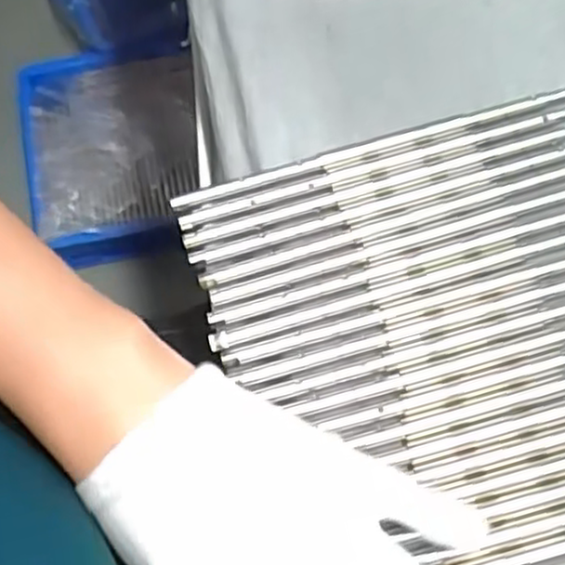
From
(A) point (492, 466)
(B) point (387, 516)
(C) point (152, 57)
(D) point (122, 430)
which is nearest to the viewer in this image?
(D) point (122, 430)

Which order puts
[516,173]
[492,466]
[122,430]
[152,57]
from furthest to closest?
1. [152,57]
2. [516,173]
3. [492,466]
4. [122,430]

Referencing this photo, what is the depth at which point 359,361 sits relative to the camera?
31.8 centimetres

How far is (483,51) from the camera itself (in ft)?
1.199

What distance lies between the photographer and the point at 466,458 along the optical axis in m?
0.302

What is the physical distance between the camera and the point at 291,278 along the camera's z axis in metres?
0.331

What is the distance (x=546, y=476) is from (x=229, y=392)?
0.139 metres

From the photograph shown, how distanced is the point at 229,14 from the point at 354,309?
17.6 cm

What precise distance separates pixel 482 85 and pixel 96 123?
2.586ft

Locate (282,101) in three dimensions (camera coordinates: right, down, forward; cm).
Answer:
(0.0, -8.9, 36.0)

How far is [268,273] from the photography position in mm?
331

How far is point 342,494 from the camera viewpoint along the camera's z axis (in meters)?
0.269

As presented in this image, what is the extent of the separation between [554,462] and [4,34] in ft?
4.131

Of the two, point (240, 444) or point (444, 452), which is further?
point (444, 452)

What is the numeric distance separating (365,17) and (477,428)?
0.218m

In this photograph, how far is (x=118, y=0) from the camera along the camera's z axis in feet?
4.050

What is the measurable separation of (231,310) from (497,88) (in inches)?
6.73

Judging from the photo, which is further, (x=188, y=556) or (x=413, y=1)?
(x=413, y=1)

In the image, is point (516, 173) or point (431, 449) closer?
point (431, 449)

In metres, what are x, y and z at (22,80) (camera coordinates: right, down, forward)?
(-0.390, -0.304, 1.114)

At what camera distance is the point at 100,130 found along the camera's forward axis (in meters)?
1.040

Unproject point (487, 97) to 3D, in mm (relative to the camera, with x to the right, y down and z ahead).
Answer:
(101, -91, 355)

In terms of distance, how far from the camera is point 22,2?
128.4 centimetres
